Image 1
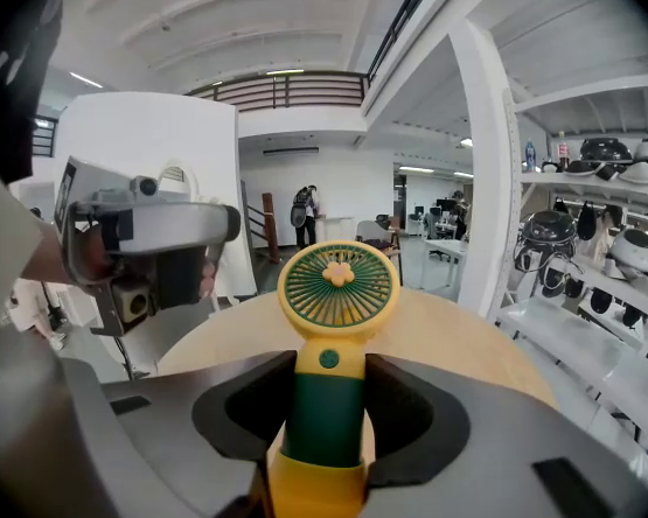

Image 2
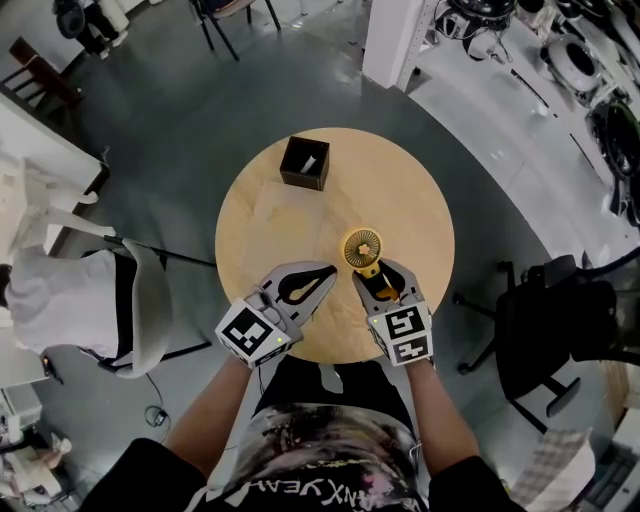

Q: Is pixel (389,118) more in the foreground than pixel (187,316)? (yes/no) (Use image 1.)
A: no
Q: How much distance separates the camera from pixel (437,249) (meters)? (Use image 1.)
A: 2.00 meters
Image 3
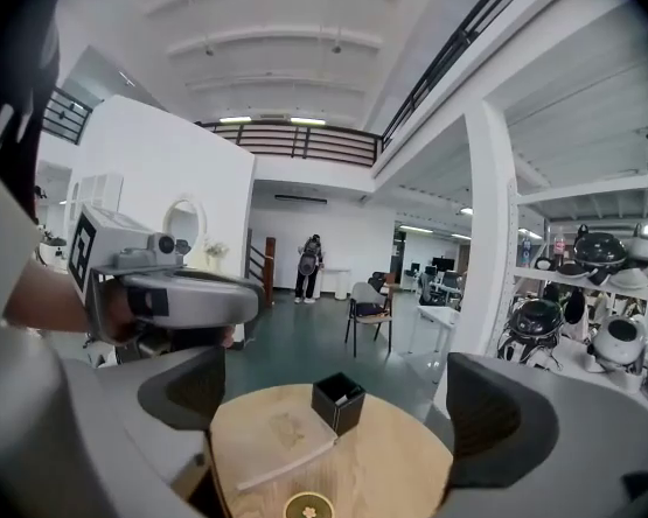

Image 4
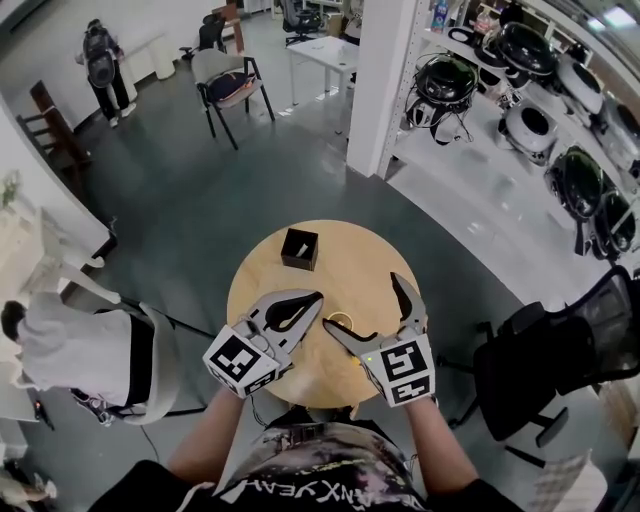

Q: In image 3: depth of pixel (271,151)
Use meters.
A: 3.14 meters
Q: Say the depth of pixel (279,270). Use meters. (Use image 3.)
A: 4.35 meters
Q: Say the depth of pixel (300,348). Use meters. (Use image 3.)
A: 1.96 meters
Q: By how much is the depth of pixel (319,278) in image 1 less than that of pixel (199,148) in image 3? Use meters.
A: 1.45 meters
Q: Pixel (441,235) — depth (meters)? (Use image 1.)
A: 4.06 meters
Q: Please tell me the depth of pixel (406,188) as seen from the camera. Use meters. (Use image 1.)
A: 4.71 meters
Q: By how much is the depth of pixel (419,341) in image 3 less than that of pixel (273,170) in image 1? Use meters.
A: 1.27 meters
